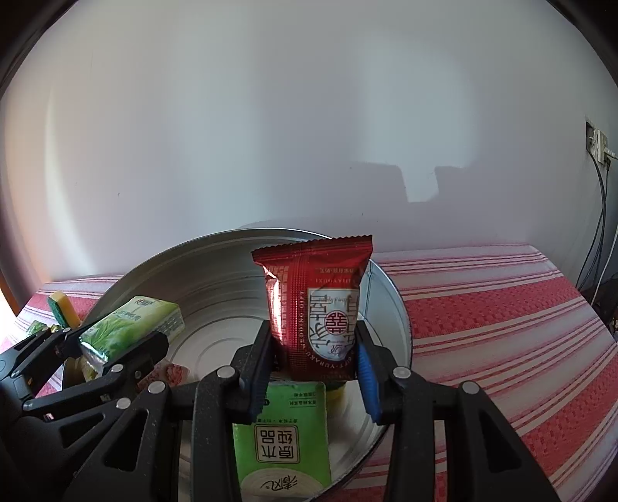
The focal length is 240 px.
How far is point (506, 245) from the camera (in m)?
0.30
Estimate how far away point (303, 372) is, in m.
0.10
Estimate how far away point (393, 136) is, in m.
0.23
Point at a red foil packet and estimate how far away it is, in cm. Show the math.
Location: (317, 301)
Endpoints: (311, 240), (322, 381)
Size in pixels = √((322 − 311)² + (381 − 240)²) = 141 px
Physical size ≈ 6.3 cm
Depth = focal length × physical size ÷ size in pixels = 240 × 6.3 ÷ 141 = 10.7 cm
